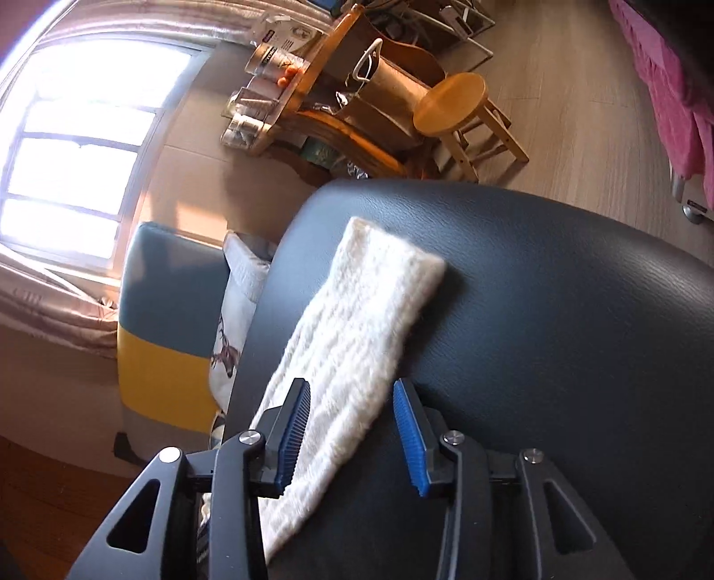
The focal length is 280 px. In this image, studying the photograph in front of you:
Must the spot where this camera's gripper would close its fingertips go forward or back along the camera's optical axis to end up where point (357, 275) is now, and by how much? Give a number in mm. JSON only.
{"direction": "forward", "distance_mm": 41}

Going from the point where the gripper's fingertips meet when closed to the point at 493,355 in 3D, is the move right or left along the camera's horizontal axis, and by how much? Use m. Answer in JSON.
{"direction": "right", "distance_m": 0.053}

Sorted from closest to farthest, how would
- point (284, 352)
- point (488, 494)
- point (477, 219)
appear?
1. point (488, 494)
2. point (477, 219)
3. point (284, 352)

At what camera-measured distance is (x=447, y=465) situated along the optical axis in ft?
0.201

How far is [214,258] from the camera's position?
31.40 inches

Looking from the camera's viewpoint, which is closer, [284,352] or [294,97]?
[284,352]

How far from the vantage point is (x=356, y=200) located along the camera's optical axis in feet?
0.646

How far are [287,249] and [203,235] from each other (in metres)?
0.927

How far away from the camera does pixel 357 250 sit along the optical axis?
17.5 centimetres

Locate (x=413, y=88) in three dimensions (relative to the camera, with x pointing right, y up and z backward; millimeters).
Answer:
(181, 664, -601)

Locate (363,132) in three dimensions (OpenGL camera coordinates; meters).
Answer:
(0.034, 0.512, -0.664)

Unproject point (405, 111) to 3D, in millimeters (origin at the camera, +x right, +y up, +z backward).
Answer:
(154, 578, -630)

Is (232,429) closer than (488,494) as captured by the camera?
No

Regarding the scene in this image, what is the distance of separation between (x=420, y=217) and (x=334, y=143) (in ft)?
2.190

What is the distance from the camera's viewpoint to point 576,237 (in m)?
0.073

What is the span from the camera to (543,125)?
19.95 inches

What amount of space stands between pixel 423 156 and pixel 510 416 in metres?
0.868

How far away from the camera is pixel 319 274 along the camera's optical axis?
0.726ft

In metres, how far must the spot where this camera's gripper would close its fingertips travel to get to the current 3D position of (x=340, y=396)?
0.031

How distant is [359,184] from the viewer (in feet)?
0.665

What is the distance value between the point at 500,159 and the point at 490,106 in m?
0.167

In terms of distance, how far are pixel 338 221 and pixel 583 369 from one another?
0.195 metres

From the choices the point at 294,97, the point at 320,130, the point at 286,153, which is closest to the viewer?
the point at 294,97

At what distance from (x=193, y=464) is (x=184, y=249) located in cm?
88.3

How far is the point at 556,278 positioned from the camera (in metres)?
0.078

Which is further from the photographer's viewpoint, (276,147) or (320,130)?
(276,147)

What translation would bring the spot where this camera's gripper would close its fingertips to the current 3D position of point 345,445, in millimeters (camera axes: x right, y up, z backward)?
(-5, -40, -16)
